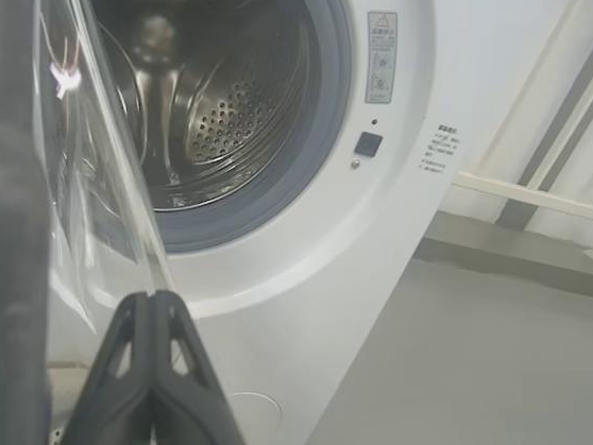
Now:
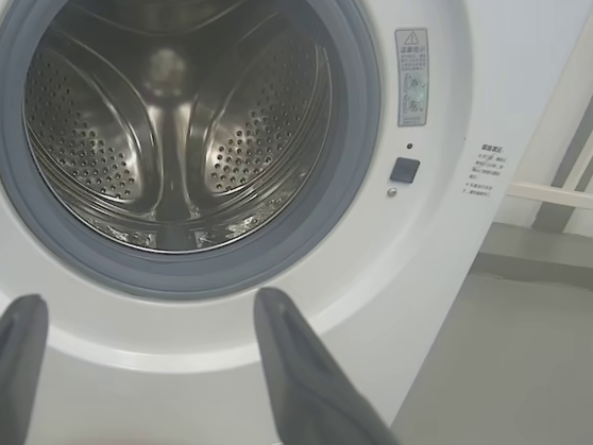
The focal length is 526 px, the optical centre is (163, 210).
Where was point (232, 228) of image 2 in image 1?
[209, 196]
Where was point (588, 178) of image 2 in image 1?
[552, 180]
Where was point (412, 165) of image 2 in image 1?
[375, 139]
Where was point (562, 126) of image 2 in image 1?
[532, 128]
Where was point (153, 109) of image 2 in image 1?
[141, 74]
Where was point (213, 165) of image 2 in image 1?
[195, 134]
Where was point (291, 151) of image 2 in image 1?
[267, 119]
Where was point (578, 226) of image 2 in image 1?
[539, 225]
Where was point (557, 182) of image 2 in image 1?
[523, 180]
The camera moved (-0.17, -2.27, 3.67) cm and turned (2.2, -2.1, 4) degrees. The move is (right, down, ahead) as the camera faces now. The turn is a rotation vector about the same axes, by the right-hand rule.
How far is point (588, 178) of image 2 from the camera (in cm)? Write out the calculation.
In image 1: (552, 180)
Lens distortion: too large to triangulate
Estimated depth ≈ 133.4 cm
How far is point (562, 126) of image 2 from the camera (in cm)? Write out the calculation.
In image 1: (532, 128)
Lens distortion: too large to triangulate
Estimated depth ≈ 127.9 cm
